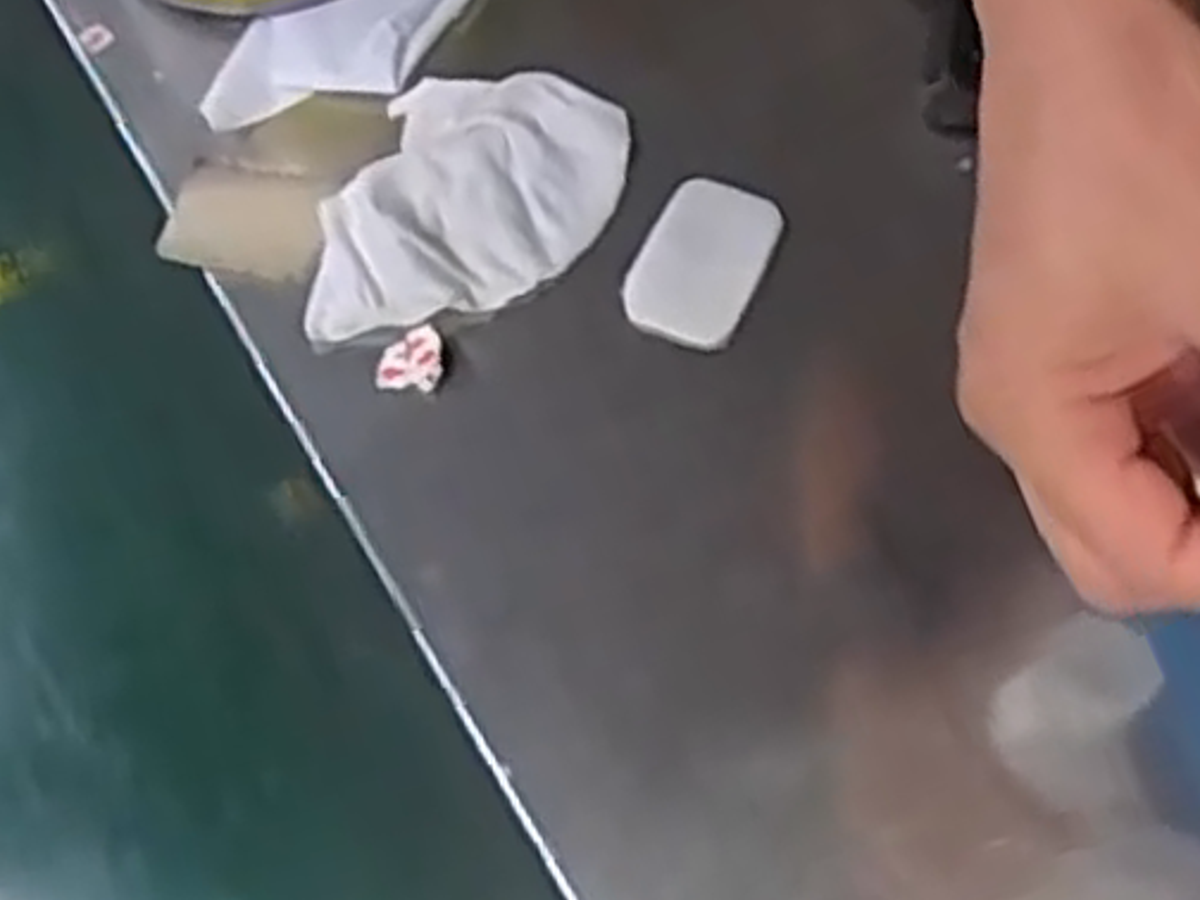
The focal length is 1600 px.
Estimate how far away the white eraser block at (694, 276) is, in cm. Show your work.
Edge pixels: (741, 188), (662, 338)
True size ~ 5.7 cm
Apparent size = sqrt((741 - 662)**2 + (338 - 188)**2) = 170 px
Distance from the camera = focal length * true size / apparent size = 1600 * 5.7 / 170 = 53.6 cm
